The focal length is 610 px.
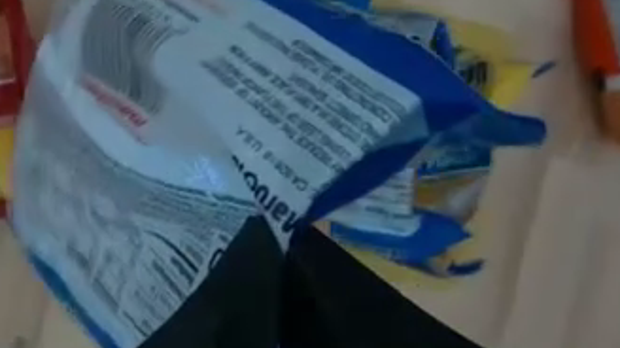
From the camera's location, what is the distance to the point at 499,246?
38.6 cm

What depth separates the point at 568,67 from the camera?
1.287 feet

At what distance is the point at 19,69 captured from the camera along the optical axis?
0.832ft

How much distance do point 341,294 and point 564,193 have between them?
35.8cm

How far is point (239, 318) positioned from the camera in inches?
2.69

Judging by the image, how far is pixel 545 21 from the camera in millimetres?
382

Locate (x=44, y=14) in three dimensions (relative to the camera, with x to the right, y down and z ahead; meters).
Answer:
(-0.125, -0.075, 0.271)

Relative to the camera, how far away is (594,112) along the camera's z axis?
1.325 feet

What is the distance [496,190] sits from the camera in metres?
0.38

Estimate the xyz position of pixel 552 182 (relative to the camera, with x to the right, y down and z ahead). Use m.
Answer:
(0.147, 0.004, 0.397)

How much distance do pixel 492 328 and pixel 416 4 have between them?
19.8 centimetres

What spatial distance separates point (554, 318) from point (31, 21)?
352 mm

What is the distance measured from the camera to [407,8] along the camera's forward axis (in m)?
0.34

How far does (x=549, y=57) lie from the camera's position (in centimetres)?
38.6

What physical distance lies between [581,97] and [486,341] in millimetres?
160

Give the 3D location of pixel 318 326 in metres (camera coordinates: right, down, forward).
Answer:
(0.001, 0.019, 0.077)

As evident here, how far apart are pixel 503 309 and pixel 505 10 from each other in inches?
7.03
